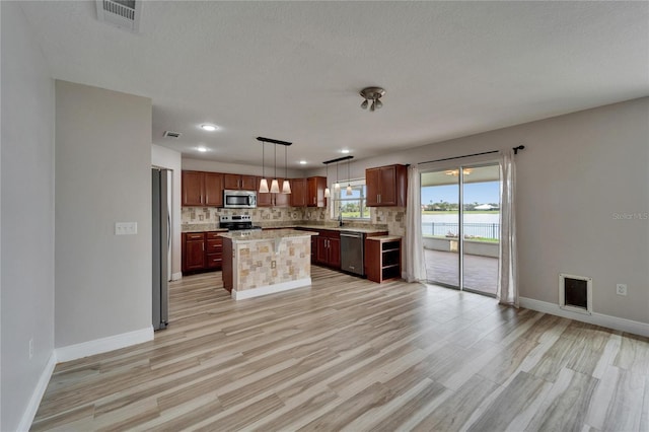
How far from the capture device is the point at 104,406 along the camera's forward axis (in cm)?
189

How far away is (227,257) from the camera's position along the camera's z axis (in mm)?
4469

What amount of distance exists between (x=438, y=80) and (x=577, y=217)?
257 cm

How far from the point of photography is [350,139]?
4551 millimetres

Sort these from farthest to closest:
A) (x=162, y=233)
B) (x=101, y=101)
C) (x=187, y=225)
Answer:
(x=187, y=225) > (x=162, y=233) > (x=101, y=101)

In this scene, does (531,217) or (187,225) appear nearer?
(531,217)

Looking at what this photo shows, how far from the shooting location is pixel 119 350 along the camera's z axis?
2.63 meters

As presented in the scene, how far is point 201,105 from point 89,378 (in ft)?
9.07

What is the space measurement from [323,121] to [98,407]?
11.4 feet

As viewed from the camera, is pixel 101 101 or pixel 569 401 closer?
pixel 569 401

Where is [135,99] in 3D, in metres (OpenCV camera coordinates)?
(-1.94, -1.19, 2.79)

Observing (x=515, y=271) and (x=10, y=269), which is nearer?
(x=10, y=269)

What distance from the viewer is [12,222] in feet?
4.95

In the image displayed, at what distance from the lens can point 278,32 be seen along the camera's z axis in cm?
183

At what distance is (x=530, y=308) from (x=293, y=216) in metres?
5.85

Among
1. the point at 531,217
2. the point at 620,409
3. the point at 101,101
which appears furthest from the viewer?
the point at 531,217

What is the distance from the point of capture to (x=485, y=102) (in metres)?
3.04

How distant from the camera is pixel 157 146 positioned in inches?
191

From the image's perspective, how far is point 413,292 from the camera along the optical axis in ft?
14.8

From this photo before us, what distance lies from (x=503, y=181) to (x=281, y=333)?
368cm

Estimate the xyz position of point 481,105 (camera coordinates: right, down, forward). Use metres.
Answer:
(1.80, -1.26, 3.12)

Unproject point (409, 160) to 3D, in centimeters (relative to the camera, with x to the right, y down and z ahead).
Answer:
(164, -107, 528)

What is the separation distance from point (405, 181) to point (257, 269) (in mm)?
3198
